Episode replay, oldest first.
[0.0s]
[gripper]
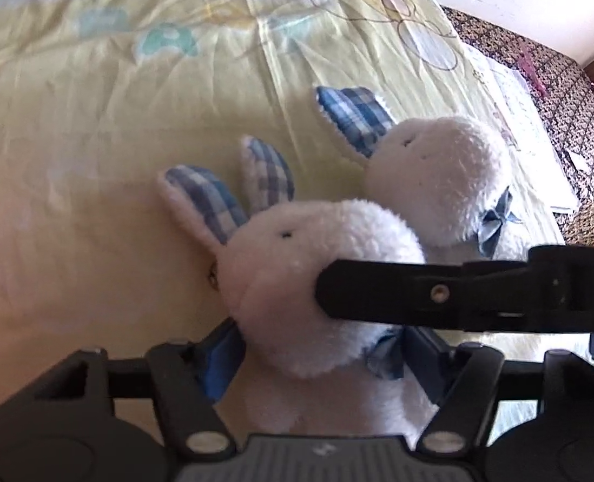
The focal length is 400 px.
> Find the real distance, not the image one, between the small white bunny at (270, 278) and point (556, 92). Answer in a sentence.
I'd say 87.3 cm.
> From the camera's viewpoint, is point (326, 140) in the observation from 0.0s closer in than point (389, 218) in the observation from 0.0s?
No
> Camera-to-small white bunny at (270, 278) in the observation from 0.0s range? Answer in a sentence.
The camera is 12.5 cm from the small white bunny at (270, 278) in the observation from 0.0s.
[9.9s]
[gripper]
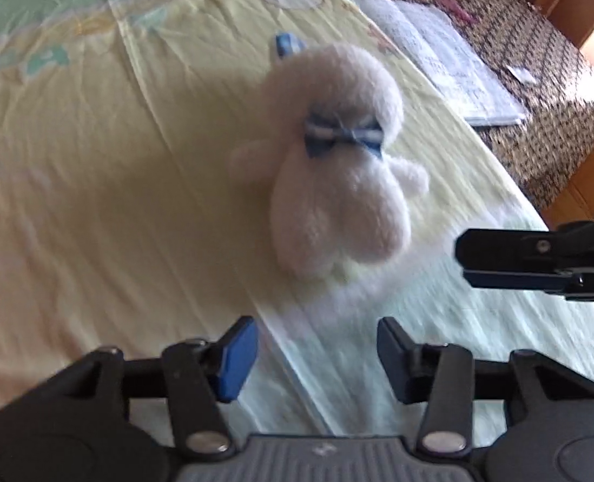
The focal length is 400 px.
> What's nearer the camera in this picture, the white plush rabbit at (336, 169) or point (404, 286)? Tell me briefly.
Going with the white plush rabbit at (336, 169).
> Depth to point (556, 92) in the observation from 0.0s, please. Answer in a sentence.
I'd estimate 70.1 cm.
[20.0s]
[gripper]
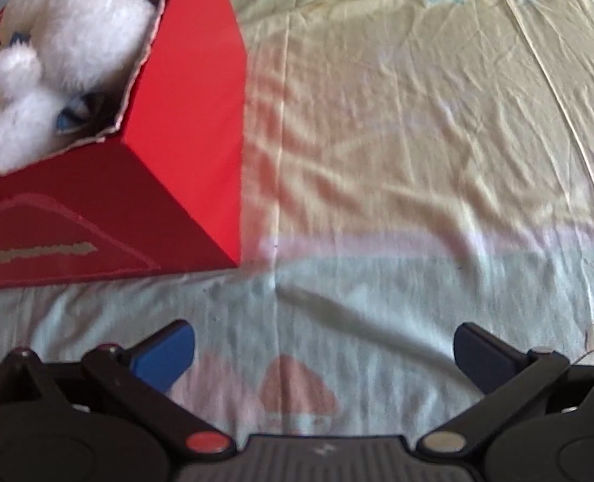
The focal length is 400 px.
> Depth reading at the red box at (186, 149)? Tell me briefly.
About 17.5 cm from the camera.
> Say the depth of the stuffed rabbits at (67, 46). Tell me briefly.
Looks like 12.8 cm.
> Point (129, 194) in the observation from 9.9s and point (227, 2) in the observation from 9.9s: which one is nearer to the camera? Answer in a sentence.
Point (129, 194) in the observation from 9.9s is closer.
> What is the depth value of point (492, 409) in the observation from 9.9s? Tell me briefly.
18.5 cm from the camera.
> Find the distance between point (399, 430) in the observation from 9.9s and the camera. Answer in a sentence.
It's roughly 17.4 cm from the lens.
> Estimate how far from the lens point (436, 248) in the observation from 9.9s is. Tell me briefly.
22.8 cm or so.
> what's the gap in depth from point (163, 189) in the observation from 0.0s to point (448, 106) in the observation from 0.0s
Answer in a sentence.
I'd say 11.5 cm.
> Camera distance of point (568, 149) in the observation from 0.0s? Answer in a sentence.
It's about 61.4 cm away.
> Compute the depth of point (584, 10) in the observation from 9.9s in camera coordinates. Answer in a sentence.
It's 83.7 cm away.
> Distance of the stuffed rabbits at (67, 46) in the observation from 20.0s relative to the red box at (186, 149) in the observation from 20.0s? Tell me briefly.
roughly 7.2 cm
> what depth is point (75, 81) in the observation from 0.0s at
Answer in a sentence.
I'd estimate 18.6 cm.
